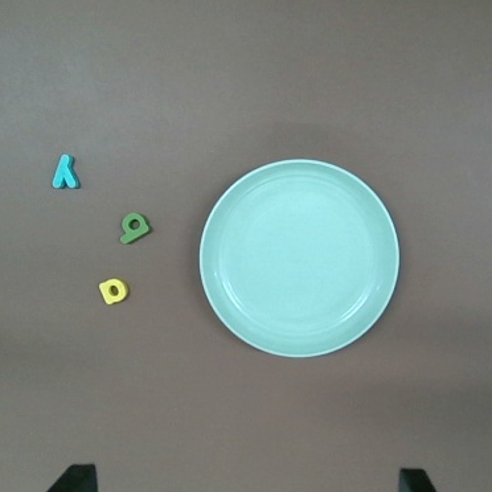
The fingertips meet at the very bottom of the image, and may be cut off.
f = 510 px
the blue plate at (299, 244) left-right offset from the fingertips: Right: 28mm
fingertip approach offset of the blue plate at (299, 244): 374mm
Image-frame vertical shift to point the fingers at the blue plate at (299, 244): Up
